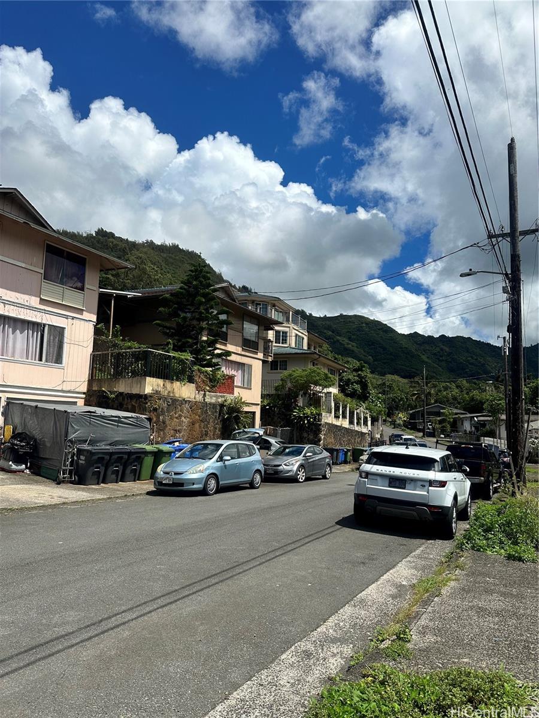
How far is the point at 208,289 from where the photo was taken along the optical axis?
94.9 feet

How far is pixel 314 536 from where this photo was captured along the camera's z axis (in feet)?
31.3

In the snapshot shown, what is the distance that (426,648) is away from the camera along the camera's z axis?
449 centimetres

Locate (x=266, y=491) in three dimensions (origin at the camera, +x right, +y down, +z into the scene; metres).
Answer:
(-0.08, 4.10, 16.75)

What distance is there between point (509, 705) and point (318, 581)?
3.45m

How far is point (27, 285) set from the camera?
20.0 meters

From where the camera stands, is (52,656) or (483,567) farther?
(483,567)

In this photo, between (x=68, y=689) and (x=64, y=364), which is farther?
(x=64, y=364)

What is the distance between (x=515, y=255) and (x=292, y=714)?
53.1ft

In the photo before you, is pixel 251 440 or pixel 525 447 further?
pixel 251 440

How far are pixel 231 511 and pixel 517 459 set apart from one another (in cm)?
915

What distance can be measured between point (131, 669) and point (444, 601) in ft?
11.1

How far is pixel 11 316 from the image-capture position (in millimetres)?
19188

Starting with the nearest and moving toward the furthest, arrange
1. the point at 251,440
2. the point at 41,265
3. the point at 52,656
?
the point at 52,656
the point at 41,265
the point at 251,440

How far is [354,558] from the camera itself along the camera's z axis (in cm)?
804

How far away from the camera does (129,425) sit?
18.1 meters

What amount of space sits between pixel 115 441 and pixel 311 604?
12694mm

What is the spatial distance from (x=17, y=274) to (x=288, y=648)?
18.5 metres

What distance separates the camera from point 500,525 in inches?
360

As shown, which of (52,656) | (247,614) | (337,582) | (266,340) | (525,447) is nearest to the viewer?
(52,656)

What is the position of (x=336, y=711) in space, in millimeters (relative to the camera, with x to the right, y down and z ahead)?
(415, 2189, 3363)

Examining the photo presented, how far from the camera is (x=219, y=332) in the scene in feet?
104

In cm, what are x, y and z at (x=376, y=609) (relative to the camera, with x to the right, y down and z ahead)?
(114, 268, 580)
